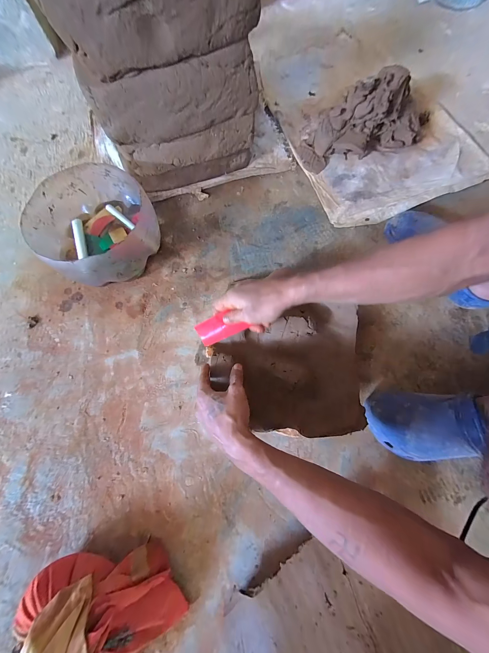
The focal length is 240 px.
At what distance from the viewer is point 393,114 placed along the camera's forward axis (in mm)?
560

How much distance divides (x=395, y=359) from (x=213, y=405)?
1.242 ft

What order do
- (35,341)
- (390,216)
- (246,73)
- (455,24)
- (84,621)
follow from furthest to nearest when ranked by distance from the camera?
(455,24)
(390,216)
(35,341)
(246,73)
(84,621)

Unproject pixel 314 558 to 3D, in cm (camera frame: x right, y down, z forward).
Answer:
(9.4, 31.3, 32.0)

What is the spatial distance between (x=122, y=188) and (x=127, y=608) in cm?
74.3

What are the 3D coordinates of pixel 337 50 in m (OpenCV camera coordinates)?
(0.295, -0.870, 0.749)

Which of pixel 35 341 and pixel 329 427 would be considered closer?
pixel 329 427

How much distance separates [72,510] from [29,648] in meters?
0.159

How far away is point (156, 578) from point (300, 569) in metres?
0.214

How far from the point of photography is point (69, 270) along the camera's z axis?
1.434 feet

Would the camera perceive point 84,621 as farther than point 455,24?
No

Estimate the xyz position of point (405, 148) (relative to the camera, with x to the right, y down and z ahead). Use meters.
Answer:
(0.413, -0.455, 0.608)

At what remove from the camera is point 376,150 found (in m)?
0.619

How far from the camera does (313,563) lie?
32.0 cm

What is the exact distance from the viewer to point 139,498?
1.382 feet

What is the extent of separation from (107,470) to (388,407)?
20.28 inches

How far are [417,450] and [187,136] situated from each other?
28.59 inches

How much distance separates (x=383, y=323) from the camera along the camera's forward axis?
1.639 ft

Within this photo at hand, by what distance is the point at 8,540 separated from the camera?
15.66 inches

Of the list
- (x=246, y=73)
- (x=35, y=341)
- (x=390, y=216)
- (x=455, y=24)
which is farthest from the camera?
(x=455, y=24)

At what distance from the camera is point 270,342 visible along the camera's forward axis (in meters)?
0.451

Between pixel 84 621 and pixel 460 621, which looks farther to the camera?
pixel 84 621

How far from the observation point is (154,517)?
16.18 inches
